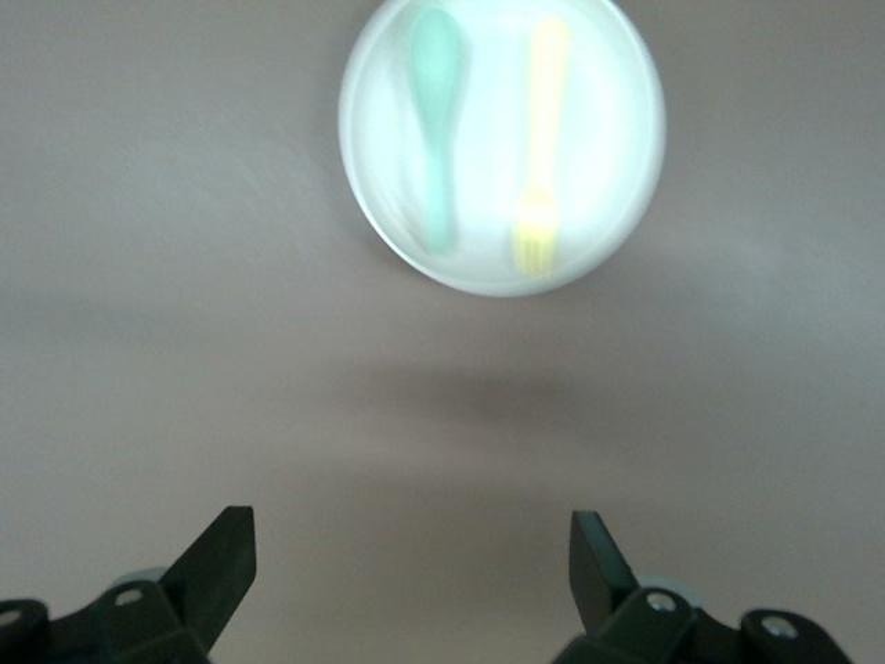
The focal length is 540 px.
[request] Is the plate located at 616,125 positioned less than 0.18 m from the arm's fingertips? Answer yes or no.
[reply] no
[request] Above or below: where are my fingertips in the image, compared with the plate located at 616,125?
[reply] below
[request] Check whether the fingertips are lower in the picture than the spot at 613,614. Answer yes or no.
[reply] no
